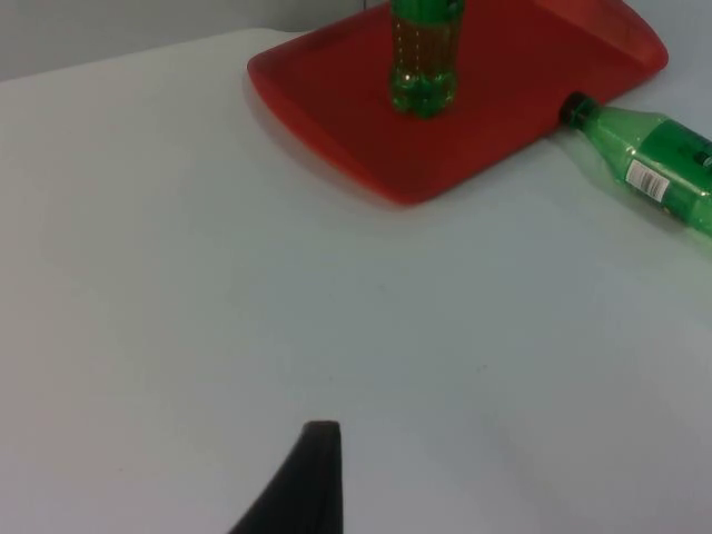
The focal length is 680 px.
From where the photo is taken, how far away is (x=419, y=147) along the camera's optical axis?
0.61 m

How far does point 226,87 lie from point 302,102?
0.285 feet

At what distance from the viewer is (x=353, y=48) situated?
2.328 feet

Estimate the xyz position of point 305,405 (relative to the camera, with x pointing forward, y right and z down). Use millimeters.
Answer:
(446, -36, 83)

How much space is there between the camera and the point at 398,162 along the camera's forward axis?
59.2 cm

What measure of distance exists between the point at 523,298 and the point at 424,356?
9.1cm

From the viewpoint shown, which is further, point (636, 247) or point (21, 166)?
point (21, 166)

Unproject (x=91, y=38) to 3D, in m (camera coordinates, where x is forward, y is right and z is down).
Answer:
(0.686, -0.267, -0.240)

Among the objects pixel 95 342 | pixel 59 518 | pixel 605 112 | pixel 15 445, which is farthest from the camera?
pixel 605 112

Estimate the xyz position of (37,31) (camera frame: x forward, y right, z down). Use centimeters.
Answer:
(66.1, -31.0, -23.8)

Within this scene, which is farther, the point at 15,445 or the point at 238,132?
the point at 238,132

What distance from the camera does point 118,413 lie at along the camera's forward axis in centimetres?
44.3

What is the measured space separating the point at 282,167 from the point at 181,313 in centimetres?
17.0

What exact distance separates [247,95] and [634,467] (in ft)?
1.55

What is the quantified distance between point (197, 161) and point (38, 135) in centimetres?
15.5

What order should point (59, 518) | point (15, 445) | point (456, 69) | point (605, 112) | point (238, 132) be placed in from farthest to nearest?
point (456, 69) > point (238, 132) > point (605, 112) > point (15, 445) > point (59, 518)

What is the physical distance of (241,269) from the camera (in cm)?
52.2

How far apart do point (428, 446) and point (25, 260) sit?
33.8 centimetres

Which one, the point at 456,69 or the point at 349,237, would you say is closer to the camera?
the point at 349,237

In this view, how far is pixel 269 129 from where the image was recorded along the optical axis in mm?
631

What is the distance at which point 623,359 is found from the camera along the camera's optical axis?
0.47m

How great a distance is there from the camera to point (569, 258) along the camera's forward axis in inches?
20.75

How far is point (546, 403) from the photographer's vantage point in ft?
1.46
